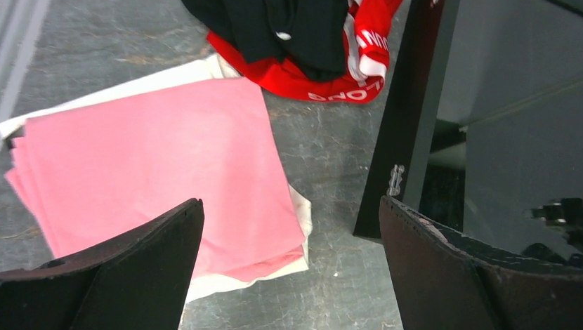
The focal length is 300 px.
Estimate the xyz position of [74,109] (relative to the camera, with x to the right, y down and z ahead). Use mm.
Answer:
(-210, -54, 293)

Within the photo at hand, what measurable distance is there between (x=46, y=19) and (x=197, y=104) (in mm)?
205

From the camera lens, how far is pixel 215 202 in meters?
0.302

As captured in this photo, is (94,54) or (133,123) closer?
(133,123)

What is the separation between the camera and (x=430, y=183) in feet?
0.954

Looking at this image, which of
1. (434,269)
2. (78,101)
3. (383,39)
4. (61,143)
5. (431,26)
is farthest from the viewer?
(383,39)

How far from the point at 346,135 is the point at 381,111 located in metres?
0.060

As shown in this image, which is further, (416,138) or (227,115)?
(227,115)

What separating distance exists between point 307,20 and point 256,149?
0.152m

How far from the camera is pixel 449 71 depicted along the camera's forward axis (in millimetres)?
347

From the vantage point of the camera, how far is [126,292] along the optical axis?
0.261ft

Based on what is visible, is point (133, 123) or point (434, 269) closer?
point (434, 269)

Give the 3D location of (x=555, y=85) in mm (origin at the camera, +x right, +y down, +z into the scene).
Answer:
(320, -97, 362)

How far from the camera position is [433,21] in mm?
339

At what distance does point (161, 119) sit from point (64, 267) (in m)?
0.256

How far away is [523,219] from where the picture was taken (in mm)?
311

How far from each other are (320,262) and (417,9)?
0.349 metres

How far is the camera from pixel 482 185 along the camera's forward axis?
1.042ft

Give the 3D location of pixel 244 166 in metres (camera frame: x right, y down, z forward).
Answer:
(-0.048, 0.001, 0.315)

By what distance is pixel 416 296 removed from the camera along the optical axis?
102 millimetres

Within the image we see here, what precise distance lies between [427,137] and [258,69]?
0.197 meters

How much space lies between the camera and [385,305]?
35.1 cm

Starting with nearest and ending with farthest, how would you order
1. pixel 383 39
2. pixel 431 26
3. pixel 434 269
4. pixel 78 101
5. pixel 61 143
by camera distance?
pixel 434 269 < pixel 61 143 < pixel 78 101 < pixel 431 26 < pixel 383 39
